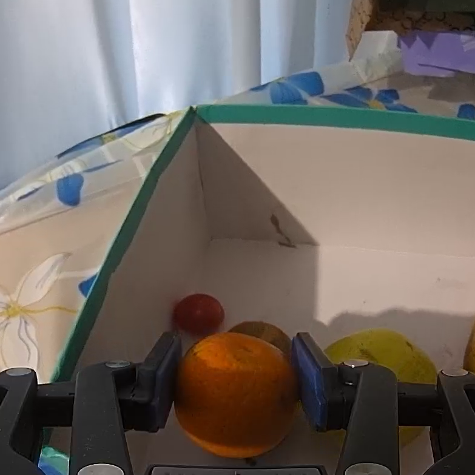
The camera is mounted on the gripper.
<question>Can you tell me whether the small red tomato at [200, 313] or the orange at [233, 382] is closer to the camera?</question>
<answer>The orange is closer.</answer>
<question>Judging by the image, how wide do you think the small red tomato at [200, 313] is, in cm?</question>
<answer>Something like 2.9 centimetres.</answer>
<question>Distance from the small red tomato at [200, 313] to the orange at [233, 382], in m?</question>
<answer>I get 0.141 metres.</answer>
